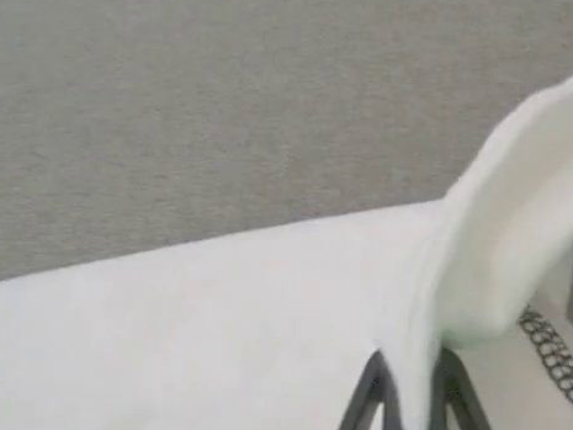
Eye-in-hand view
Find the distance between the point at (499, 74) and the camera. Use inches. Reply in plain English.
Its depth is about 9.6 in.
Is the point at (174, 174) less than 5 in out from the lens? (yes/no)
No
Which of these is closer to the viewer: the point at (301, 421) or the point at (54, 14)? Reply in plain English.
It's the point at (301, 421).
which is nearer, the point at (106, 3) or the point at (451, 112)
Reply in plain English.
Going with the point at (451, 112).
